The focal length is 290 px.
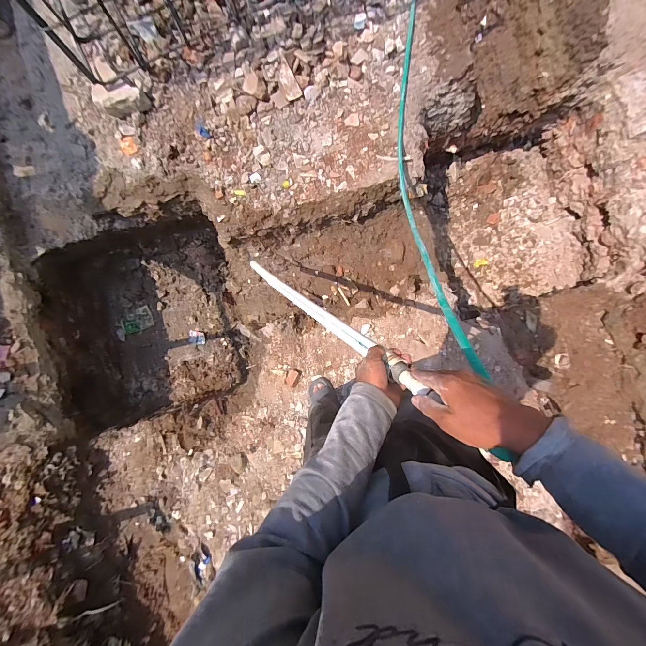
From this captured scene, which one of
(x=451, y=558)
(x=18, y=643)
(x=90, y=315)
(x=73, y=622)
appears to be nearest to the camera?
(x=451, y=558)

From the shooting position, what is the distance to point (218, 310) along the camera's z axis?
181.8 cm

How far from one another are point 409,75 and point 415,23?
0.19m

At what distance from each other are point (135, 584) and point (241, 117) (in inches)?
80.78

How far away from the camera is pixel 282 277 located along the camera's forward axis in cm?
146.7

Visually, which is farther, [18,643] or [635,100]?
[635,100]

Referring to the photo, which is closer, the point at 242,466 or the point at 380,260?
the point at 242,466

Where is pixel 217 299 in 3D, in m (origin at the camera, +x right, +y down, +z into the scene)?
(-0.638, -0.139, 1.780)

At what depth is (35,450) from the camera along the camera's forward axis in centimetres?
121.3

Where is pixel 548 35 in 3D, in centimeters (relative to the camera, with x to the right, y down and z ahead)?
(92.8, -118.1, 120.7)

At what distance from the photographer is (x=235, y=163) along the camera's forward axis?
123.2 cm

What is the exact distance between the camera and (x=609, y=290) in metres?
1.35

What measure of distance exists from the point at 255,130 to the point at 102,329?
4.416 feet

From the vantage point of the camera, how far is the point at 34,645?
1.04 meters

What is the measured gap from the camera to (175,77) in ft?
3.81

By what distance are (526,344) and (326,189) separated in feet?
3.87

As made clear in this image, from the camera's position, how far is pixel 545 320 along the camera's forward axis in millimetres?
1445

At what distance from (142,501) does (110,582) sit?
29.3 cm

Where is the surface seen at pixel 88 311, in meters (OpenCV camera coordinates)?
(-1.274, -0.064, 1.595)

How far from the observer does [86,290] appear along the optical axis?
1603mm

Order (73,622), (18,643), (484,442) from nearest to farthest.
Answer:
1. (484,442)
2. (18,643)
3. (73,622)

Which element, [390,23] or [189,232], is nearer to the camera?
[390,23]

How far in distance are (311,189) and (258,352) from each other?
747mm
